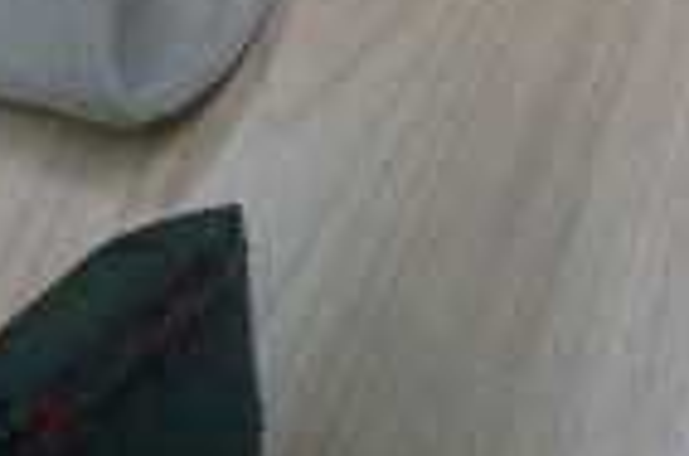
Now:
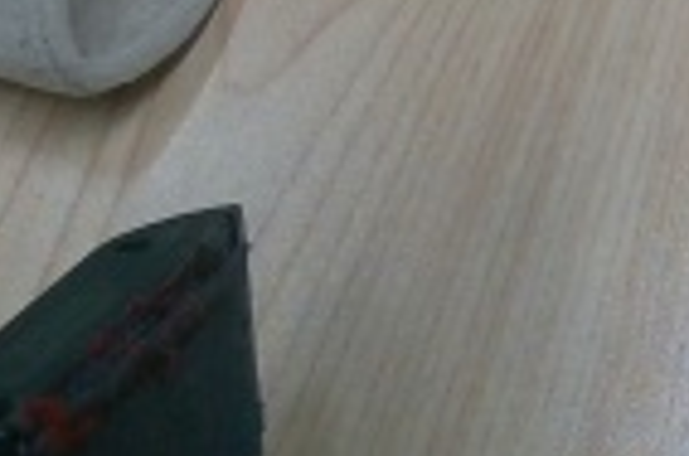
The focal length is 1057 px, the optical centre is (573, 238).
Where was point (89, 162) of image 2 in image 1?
[130, 191]
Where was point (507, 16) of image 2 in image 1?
[538, 52]
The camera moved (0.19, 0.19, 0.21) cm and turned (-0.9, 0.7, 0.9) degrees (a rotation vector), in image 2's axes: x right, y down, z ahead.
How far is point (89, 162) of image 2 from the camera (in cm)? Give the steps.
Same point in image 1: (130, 191)
Lens distortion: small
Without the rotation = (130, 191) rotated by (0.9, -0.7, -0.9) degrees = (114, 181)
Parallax in x = 114 − 89 = 25 px
Pixels from centre = 114 − 573 = -459 px
Depth = (focal length × move right − pixels from centre × move ahead) / parallax = (1057 × 0.19 − (-459) × 0.21) / 25 = (200.83 − (-96.39)) / 25 = 297.22 / 25 = 11.9 cm
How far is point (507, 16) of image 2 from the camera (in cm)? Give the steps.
Same point in image 1: (538, 52)
Lens distortion: small
Without the rotation = (538, 52) rotated by (0.9, -0.7, -0.9) degrees = (522, 35)
Parallax in y = 35 − 16 = 19 px
Pixels from centre = 35 − 238 = -203 px
Depth = (focal length × move down − pixels from centre × move ahead) / parallax = (1057 × 0.19 − (-203) × 0.21) / 19 = (200.83 − (-42.63)) / 19 = 243.46 / 19 = 12.8 cm
